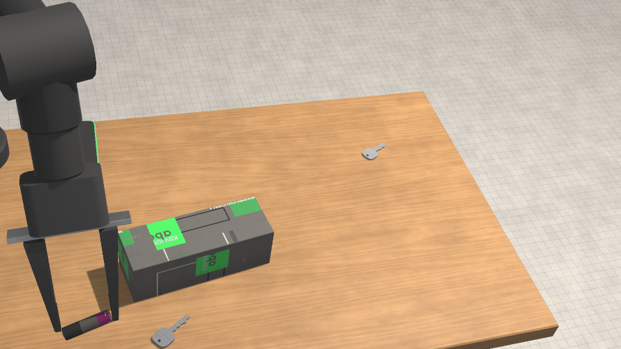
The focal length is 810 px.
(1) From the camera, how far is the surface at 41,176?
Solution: 0.757 metres.
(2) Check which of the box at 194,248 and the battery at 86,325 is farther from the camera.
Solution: The box.
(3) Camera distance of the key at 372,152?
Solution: 1.327 metres.
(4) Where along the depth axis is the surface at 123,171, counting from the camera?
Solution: 1.229 metres.
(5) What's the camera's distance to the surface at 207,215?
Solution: 1.099 metres.
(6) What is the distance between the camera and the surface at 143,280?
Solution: 1.042 metres.
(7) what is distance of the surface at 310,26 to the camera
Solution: 2.613 metres.
